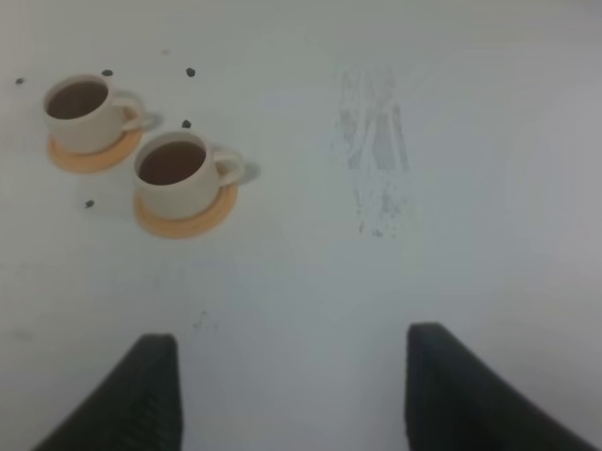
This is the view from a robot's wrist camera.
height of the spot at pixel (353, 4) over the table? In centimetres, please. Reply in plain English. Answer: Its height is 0.0 centimetres.
